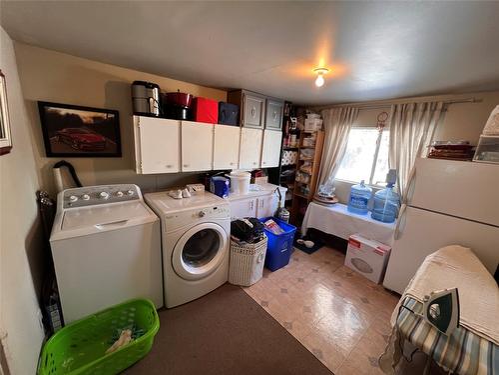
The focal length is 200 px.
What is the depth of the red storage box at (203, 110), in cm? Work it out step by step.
Edge pixels: (205, 97), (205, 123)
Physical size across the line of sight ≈ 27.8 cm
Size in pixels = 123 - 97 = 26 px
Distance from the camera = focal length * physical size / size in pixels = 200 * 27.8 / 26 = 213.8 cm
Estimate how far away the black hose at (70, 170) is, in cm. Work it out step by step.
Edge pixels: (54, 163), (82, 186)
Physical size across the line of sight ≈ 32.5 cm
Size in pixels = sqrt((82 - 54)^2 + (186 - 163)^2) = 36 px
Distance from the camera = focal length * physical size / size in pixels = 200 * 32.5 / 36 = 180.6 cm
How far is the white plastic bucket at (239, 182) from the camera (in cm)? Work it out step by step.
Edge pixels: (239, 170), (239, 194)
Physical size across the line of sight ≈ 29.4 cm
Size in pixels = 194 - 170 = 24 px
Distance from the camera = focal length * physical size / size in pixels = 200 * 29.4 / 24 = 245.0 cm
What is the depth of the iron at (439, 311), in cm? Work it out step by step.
Edge pixels: (446, 289), (446, 334)
Physical size across the line of sight ≈ 19.2 cm
Size in pixels = 334 - 289 = 45 px
Distance from the camera = focal length * physical size / size in pixels = 200 * 19.2 / 45 = 85.3 cm
